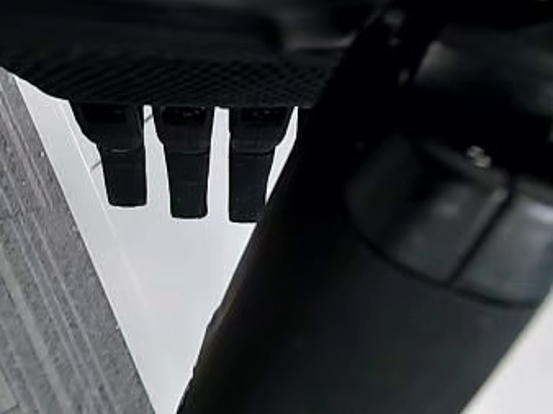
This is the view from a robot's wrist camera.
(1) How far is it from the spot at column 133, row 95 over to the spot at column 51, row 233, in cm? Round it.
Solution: 60 centimeters
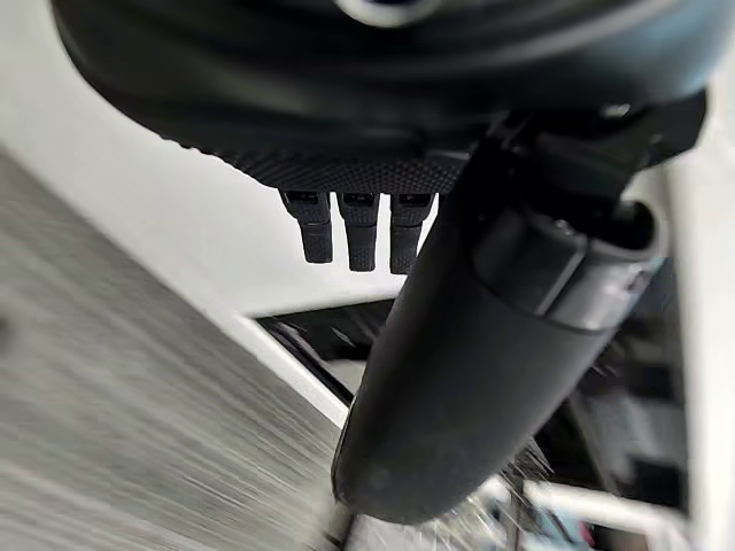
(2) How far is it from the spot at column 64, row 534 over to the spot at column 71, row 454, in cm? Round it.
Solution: 12 centimeters
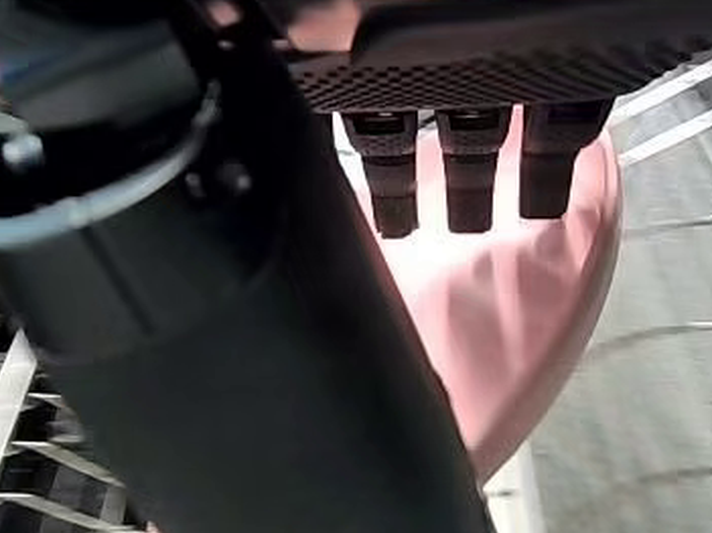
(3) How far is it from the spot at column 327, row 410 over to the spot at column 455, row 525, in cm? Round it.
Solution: 3 centimeters
